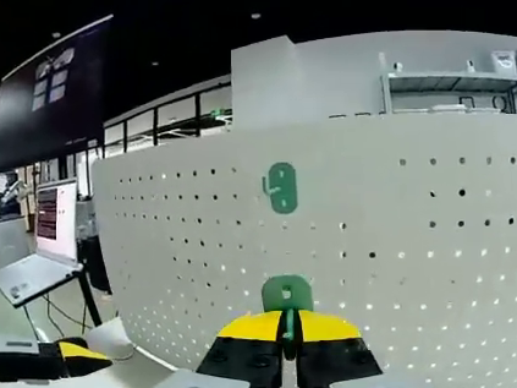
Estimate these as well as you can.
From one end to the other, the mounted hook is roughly 4.6 centimetres.
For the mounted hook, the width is 3.1 centimetres.
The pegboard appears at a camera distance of 18.9 centimetres.
